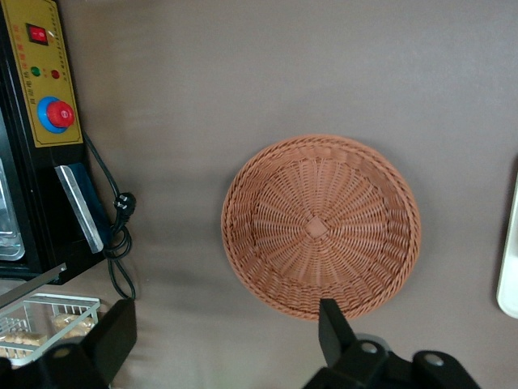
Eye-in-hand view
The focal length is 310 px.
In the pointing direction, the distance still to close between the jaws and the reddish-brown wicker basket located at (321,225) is 34 centimeters.
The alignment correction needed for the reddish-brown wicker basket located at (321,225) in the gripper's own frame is 11 centimeters right and 5 centimeters down.
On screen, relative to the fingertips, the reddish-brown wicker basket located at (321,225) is higher.
